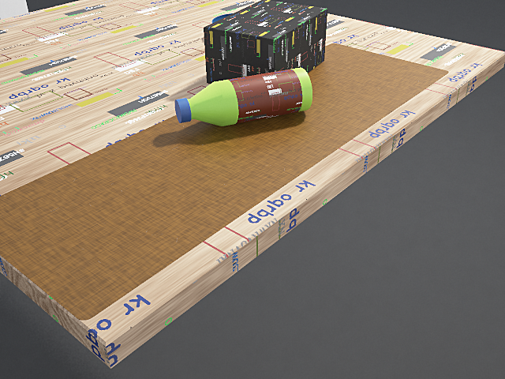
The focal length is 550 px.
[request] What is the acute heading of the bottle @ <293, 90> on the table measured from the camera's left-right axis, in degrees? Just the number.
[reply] 22
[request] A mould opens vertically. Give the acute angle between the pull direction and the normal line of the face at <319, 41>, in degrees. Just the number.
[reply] 90
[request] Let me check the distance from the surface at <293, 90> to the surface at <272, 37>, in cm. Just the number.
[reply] 9
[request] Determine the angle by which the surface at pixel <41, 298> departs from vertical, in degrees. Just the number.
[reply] 1
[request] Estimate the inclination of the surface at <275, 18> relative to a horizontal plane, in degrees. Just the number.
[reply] 0
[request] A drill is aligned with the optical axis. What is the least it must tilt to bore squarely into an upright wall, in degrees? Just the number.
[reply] 33
